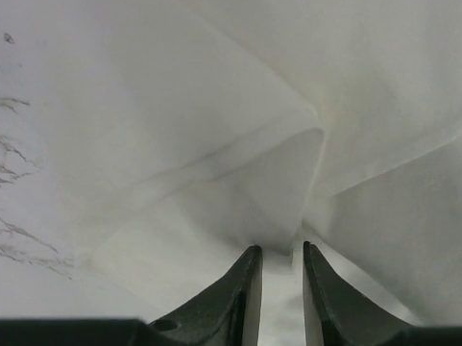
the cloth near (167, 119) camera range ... 13.3 centimeters
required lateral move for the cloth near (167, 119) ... left
